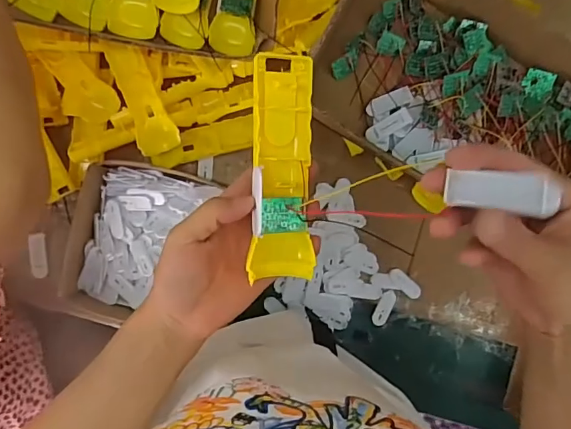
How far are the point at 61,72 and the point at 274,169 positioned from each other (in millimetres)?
381

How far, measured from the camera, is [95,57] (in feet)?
1.932

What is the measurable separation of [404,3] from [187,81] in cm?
28.1

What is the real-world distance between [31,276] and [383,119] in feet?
1.610

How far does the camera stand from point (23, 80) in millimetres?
383

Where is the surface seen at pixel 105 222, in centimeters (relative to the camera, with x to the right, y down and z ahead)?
(-22.4, 1.0, 58.2)

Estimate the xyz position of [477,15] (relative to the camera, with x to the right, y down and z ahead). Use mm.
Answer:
(227, -235, 555)

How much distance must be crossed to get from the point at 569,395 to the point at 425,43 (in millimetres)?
421

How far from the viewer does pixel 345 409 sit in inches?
11.19

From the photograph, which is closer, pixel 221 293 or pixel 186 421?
pixel 186 421

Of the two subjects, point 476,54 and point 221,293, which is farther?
point 476,54

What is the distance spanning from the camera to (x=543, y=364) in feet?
1.029

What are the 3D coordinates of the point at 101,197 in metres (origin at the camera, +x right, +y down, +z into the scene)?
(-0.231, -0.021, 0.585)

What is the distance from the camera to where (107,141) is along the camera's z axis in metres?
0.566

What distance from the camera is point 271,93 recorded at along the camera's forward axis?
1.099ft

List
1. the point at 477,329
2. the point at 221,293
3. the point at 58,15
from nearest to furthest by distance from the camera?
1. the point at 221,293
2. the point at 58,15
3. the point at 477,329

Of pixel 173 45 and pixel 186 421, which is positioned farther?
pixel 173 45

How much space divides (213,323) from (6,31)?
0.956 feet

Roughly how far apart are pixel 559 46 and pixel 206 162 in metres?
0.446

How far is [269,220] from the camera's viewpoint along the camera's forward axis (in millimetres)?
335

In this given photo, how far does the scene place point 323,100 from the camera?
56.5cm

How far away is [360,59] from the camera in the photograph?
0.560 meters

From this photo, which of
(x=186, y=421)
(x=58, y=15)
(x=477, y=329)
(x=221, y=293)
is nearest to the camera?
(x=186, y=421)
